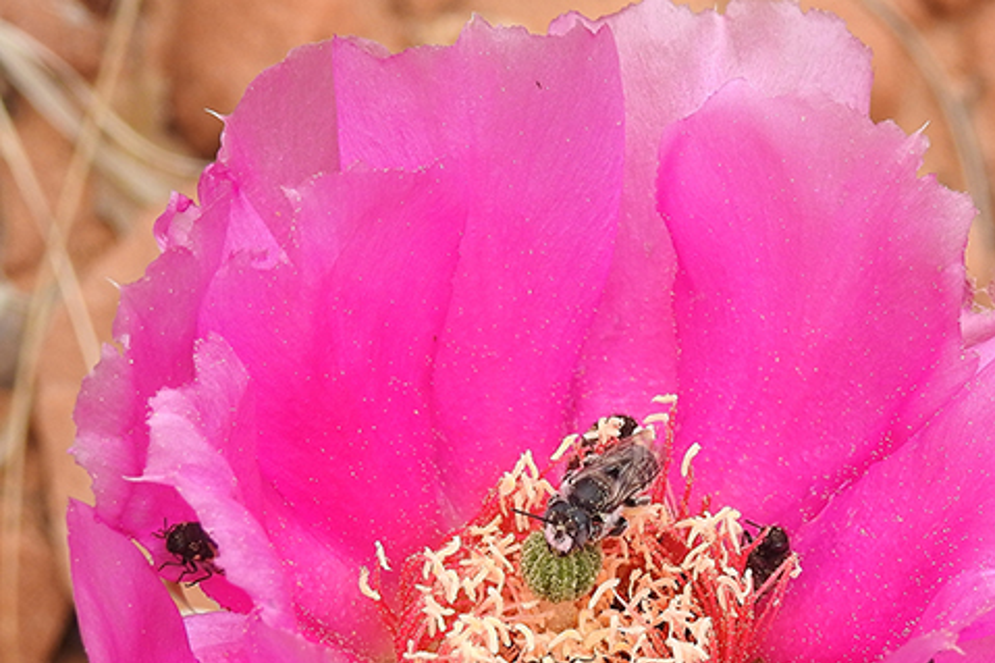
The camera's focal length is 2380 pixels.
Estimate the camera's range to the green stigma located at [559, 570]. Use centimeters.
Maybe 19.9cm.

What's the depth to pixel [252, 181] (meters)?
About 0.185m from the camera.

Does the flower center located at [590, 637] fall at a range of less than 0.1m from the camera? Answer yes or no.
No.

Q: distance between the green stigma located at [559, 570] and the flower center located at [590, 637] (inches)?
approx 0.3in

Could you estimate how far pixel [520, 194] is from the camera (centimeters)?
The camera is 19.5cm from pixel [520, 194].

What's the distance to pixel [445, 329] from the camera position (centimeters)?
About 20.1cm.

